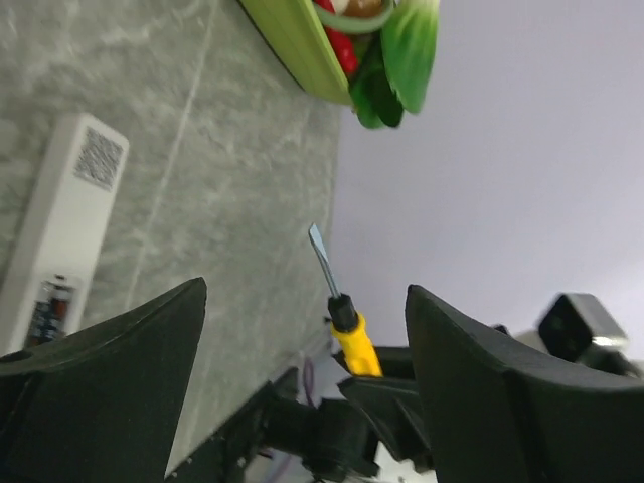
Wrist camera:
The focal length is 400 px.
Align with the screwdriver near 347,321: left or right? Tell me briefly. Measured against the claw, the screwdriver near 347,321 lies right.
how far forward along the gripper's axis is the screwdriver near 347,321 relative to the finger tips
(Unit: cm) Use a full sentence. Looking down the gripper's axis, the fingertips are behind the screwdriver near 347,321 by 1.7 cm.
